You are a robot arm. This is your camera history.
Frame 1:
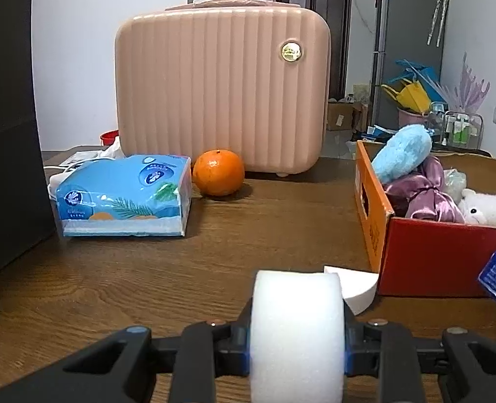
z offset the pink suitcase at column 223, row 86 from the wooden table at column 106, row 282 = 17.3cm
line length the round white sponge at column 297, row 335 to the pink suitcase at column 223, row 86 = 41.6cm
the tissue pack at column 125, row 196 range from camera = 34.4cm
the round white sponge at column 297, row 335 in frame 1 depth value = 10.3cm
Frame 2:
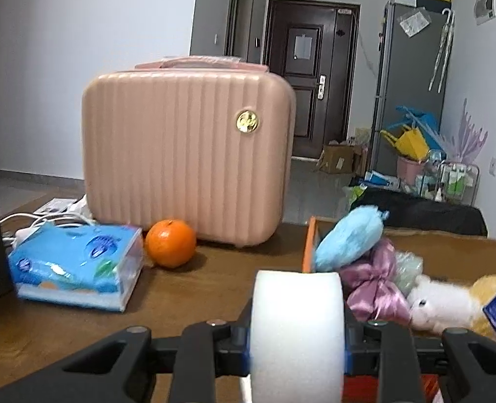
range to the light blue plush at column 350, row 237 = 33.6cm
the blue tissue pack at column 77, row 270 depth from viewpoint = 33.9cm
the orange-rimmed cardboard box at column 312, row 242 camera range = 36.7cm
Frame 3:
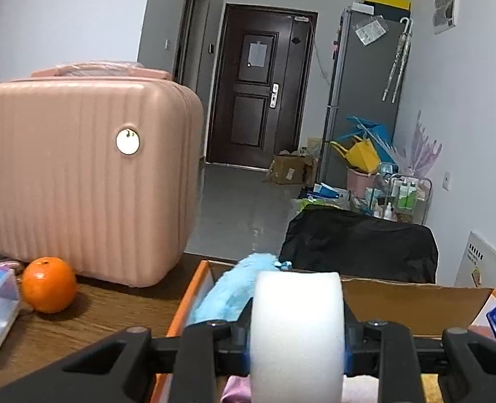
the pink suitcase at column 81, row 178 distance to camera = 37.0cm
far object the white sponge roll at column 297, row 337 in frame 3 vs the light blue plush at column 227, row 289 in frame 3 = the light blue plush
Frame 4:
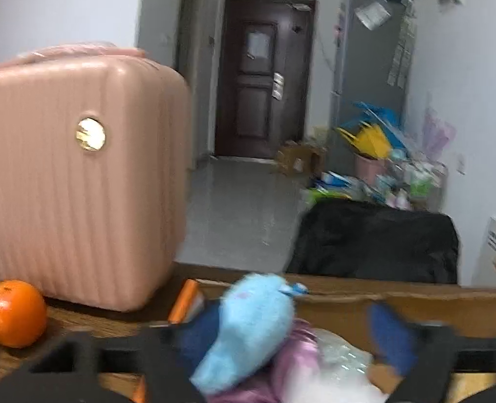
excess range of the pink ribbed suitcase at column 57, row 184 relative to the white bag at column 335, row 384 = 8.7cm
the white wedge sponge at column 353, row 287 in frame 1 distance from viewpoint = 25.3cm
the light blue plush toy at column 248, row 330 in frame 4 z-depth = 17.7cm
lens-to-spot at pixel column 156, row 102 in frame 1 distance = 49.5cm
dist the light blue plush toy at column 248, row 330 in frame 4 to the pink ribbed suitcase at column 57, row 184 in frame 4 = 21.6cm
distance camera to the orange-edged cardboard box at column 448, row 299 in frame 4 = 26.1cm
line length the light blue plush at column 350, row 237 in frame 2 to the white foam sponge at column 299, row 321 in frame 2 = 24.4cm
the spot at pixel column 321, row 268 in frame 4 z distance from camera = 107.1cm
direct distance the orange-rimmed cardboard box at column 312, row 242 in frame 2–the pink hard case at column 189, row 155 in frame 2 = 20.5cm
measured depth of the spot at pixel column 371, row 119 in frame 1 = 304.6cm
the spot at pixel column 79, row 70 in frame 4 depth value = 25.9cm
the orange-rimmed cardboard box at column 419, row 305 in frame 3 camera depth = 35.1cm
